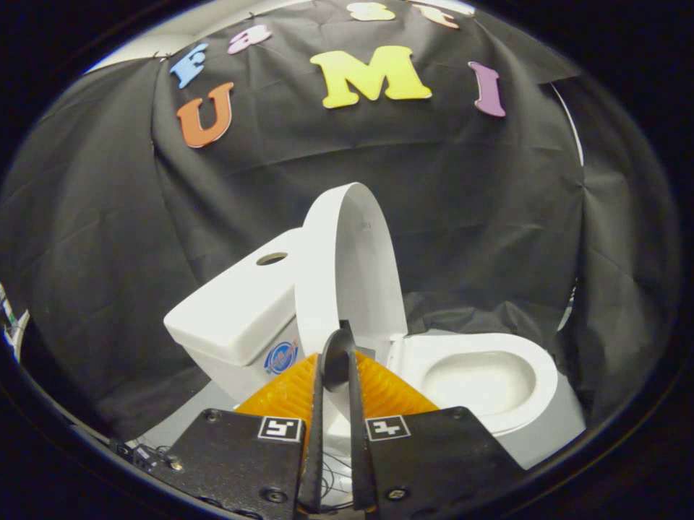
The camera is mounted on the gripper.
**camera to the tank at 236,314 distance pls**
about 200 millimeters

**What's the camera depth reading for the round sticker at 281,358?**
about 222 millimeters

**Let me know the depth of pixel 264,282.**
about 260 millimeters

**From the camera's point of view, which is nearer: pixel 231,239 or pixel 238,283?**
pixel 238,283

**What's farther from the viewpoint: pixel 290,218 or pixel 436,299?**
pixel 436,299

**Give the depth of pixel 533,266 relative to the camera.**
about 838 millimeters

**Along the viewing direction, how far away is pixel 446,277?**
about 1023 millimeters

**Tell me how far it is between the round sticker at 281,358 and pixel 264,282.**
about 102 millimeters

